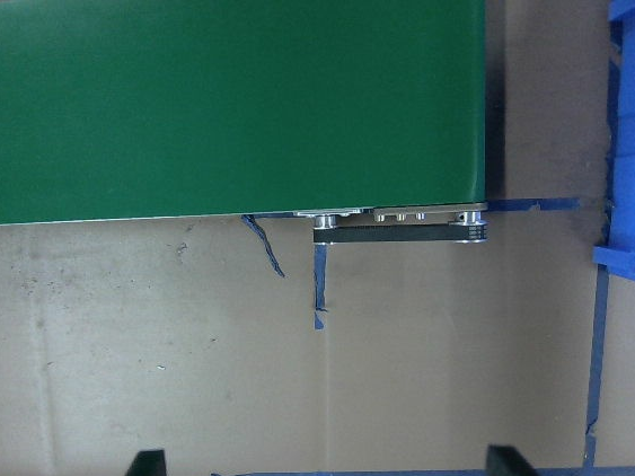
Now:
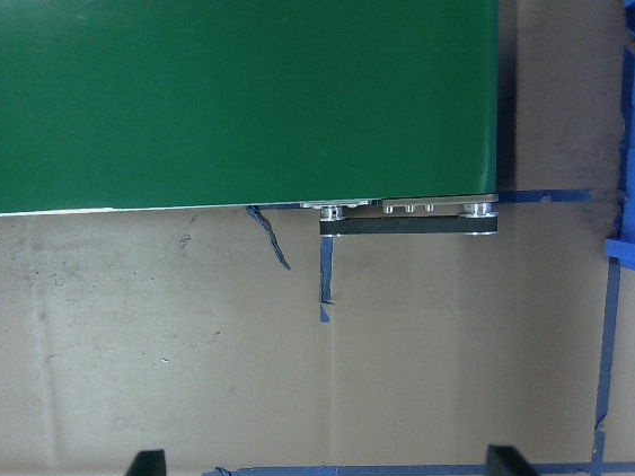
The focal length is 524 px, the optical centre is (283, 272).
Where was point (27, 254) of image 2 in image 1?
[25, 262]
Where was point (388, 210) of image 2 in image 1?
[380, 218]
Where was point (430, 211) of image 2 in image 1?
[421, 219]
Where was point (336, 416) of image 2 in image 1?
[331, 422]
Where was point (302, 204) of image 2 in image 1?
[296, 213]
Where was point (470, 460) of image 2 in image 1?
[464, 466]
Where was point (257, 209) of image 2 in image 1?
[252, 218]
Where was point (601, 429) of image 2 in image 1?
[592, 434]
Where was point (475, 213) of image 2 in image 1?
[465, 222]
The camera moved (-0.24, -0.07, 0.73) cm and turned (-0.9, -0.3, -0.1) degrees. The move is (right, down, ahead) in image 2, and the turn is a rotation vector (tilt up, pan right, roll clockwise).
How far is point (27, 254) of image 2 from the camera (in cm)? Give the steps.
Same point in image 1: (25, 262)
Lens distortion: small
Without the rotation = (25, 262) rotated by (0.9, 0.3, 0.1) degrees = (28, 253)
Disparity in x = 28 - 27 = 1 px, too small to triangulate
Depth: about 44.0 cm
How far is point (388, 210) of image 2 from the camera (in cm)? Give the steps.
Same point in image 1: (380, 218)
Lens distortion: small
Without the rotation = (380, 218) rotated by (0.9, 0.3, 0.1) degrees = (383, 210)
Disparity in x = 383 - 388 = -5 px, too small to triangulate
Depth: about 36.2 cm
